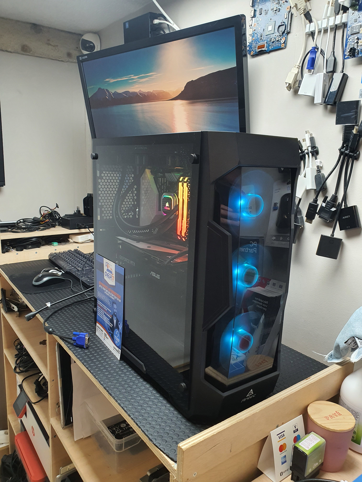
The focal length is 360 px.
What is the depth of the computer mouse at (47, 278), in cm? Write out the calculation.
Edge pixels: (34, 285), (65, 277)
Actual span ≈ 11.7 cm
Span in the image = √((65 - 34)² + (285 - 277)²) = 32 px
Depth = focal length · actual span / span in the image = 360 · 11.7 / 32 = 131.6 cm
